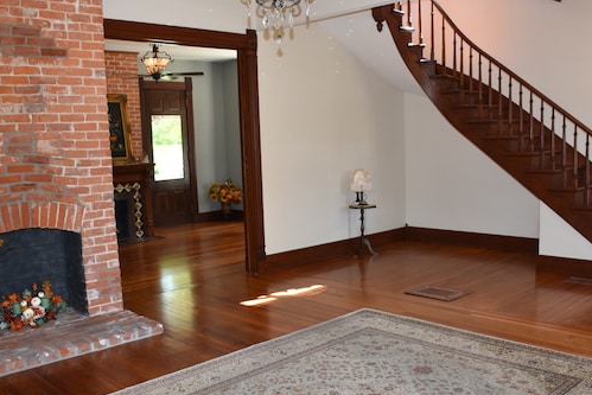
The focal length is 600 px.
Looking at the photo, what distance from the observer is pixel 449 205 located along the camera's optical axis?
8.62 metres

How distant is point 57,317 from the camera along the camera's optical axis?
5.18 metres

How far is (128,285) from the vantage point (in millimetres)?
6664

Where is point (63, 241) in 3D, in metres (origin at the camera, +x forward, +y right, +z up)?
(5.39, -2.09, -0.40)

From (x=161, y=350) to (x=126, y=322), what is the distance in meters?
0.65

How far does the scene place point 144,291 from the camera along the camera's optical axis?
20.9 ft

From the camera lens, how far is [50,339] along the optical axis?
461 cm

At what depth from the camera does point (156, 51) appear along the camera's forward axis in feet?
28.7

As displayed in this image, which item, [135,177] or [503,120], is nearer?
[503,120]

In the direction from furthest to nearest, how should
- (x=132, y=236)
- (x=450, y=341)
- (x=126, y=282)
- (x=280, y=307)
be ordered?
1. (x=132, y=236)
2. (x=126, y=282)
3. (x=280, y=307)
4. (x=450, y=341)

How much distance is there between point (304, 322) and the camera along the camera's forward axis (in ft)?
16.6

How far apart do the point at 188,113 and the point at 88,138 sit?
20.8ft

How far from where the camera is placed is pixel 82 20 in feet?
16.6

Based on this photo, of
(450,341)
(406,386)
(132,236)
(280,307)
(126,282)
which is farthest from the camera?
(132,236)

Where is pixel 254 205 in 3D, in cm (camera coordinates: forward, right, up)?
(701, -49, -10)

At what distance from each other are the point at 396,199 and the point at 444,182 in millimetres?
750

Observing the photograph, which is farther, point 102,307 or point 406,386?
point 102,307

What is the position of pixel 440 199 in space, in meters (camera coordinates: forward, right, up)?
(8.70, 2.12, -0.04)

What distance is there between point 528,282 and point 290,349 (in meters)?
3.00

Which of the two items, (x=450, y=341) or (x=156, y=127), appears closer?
(x=450, y=341)

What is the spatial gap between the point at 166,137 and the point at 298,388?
8.10 meters

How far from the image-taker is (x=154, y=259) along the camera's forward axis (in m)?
8.09

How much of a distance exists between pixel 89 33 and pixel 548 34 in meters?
5.38
